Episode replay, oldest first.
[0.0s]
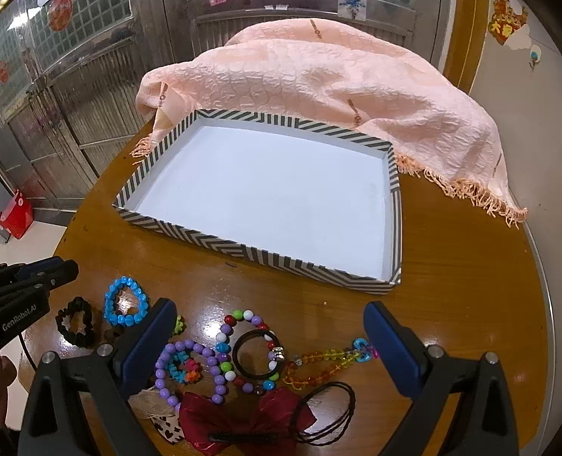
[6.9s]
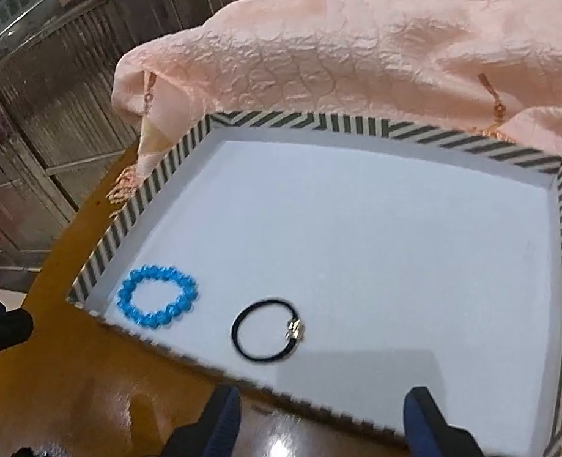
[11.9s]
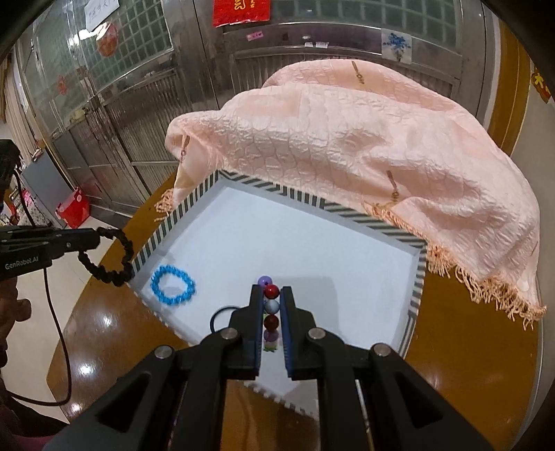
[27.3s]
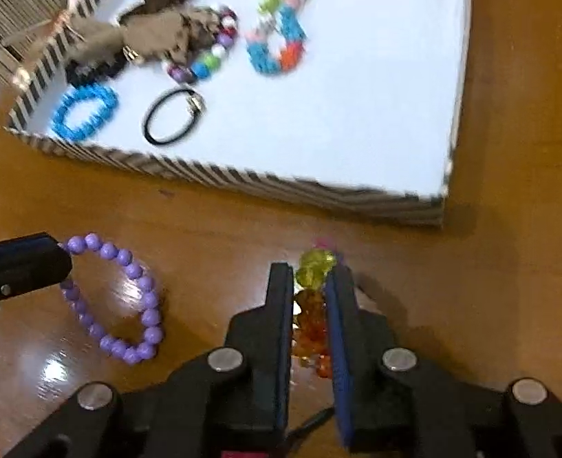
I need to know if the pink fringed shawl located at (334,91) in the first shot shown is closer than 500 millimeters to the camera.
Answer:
Yes
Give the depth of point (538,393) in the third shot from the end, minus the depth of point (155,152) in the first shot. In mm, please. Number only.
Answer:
-133
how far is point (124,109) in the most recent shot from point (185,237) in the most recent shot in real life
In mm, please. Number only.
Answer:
124
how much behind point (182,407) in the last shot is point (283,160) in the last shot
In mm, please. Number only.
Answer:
159
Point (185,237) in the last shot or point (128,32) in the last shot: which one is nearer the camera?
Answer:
point (185,237) in the last shot
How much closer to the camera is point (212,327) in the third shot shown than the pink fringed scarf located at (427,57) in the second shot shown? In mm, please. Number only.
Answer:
98
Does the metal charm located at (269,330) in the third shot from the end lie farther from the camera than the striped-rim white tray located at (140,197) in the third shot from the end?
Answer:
No
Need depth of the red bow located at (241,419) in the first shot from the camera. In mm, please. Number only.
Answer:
144
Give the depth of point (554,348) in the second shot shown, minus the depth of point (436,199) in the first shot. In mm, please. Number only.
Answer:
-132
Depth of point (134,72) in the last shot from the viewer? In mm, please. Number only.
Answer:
300
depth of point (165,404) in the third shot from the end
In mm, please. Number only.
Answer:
214
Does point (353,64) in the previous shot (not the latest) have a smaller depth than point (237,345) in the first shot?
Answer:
No
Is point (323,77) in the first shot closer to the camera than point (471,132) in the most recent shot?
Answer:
No
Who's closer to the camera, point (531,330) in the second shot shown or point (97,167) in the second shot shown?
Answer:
point (531,330) in the second shot shown
